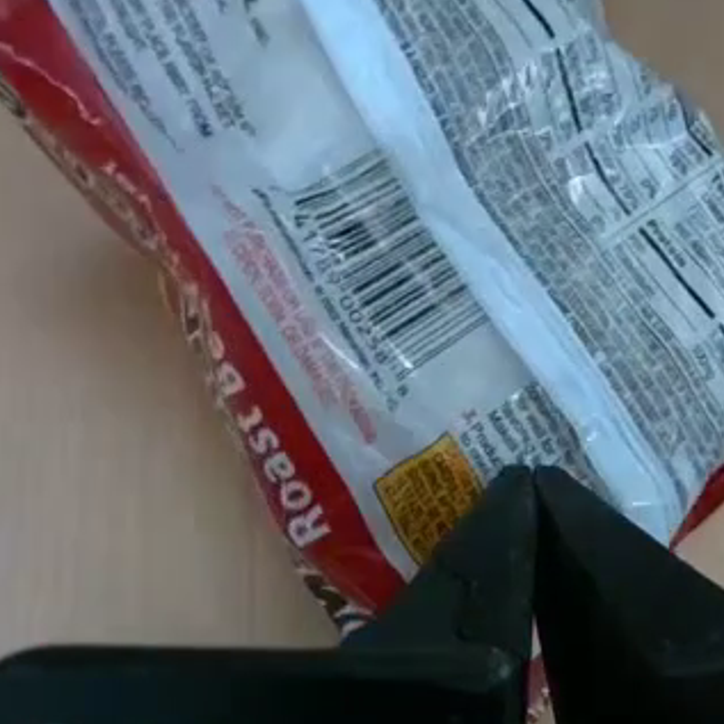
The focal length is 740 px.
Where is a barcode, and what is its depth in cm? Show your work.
Position in the image: (382, 259)
Edges: (327, 178), (439, 353)
Size in pixels = sqrt((439 - 327)^2 + (353 - 178)^2) = 208 px
Physical size ≈ 2.9 cm
Depth = focal length * physical size / size in pixels = 740 * 2.9 / 208 = 10.3 cm
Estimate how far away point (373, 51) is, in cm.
10.8
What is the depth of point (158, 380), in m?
0.126
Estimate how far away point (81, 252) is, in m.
0.132
